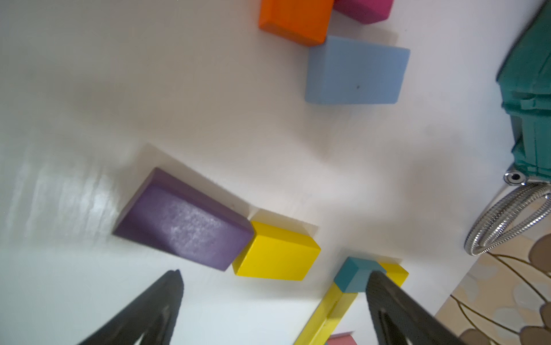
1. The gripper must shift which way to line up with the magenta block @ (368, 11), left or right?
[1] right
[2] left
[1] right
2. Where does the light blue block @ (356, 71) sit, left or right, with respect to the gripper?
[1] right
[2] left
[1] right
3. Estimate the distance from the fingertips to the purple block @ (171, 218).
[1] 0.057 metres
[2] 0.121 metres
[1] 0.057 metres
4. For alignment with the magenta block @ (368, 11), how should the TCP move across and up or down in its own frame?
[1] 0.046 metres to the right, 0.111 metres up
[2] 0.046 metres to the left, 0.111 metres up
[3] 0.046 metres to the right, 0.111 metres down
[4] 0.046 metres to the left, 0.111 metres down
[1] 0.046 metres to the right, 0.111 metres up
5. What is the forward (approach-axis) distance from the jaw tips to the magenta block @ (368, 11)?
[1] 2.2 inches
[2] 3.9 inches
[1] 2.2 inches
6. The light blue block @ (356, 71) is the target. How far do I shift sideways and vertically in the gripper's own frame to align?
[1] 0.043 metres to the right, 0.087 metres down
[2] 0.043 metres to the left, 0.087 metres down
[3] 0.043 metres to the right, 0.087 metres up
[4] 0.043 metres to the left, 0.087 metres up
[3] 0.043 metres to the right, 0.087 metres up
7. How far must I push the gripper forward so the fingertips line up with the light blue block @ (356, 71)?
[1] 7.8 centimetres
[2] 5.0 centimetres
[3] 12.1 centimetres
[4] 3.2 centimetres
[2] 5.0 centimetres
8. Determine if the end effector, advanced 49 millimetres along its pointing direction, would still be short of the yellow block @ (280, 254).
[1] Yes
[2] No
[2] No
